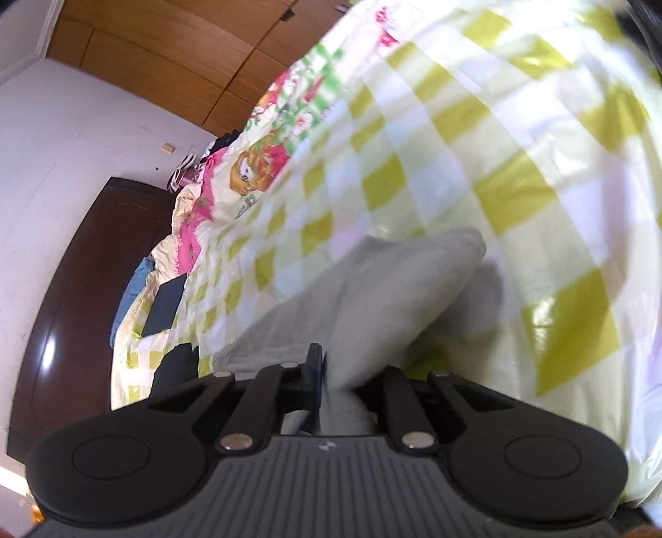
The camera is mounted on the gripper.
Say the depth of point (x=180, y=260).
[A] 1.04 m
[B] 0.48 m
[C] 2.26 m
[A] 1.04 m
Estimate the camera's range to point (x=215, y=125).
[A] 2.19 m
[B] 4.12 m
[A] 2.19 m
Report the depth value at point (x=123, y=235).
[A] 1.28 m
[B] 0.68 m
[A] 1.28 m
How far into the scene is point (x=207, y=262), counting from the camera?
[A] 0.35 m
[B] 0.16 m
[C] 0.78 m
[D] 1.71 m
[C] 0.78 m
What's the distance to point (x=152, y=160) from the camera position?
[A] 1.73 m
[B] 3.27 m
[A] 1.73 m
Work out how far point (x=287, y=56) is from point (x=207, y=262).
[A] 4.00 m
[B] 0.84 m
[C] 1.83 m
[C] 1.83 m
